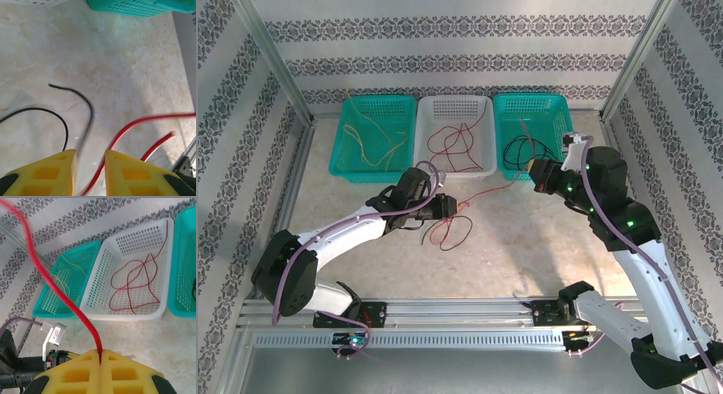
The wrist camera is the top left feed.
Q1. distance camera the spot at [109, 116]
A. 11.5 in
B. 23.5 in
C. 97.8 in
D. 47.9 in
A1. A

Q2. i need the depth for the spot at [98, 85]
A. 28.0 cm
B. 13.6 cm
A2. A

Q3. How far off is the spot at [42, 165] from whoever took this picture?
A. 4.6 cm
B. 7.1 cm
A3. B

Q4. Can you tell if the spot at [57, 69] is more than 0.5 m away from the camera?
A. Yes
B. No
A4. B

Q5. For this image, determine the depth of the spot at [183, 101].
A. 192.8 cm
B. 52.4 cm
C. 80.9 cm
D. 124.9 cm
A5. B

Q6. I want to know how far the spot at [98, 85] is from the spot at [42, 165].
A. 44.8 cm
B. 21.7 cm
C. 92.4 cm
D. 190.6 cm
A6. B

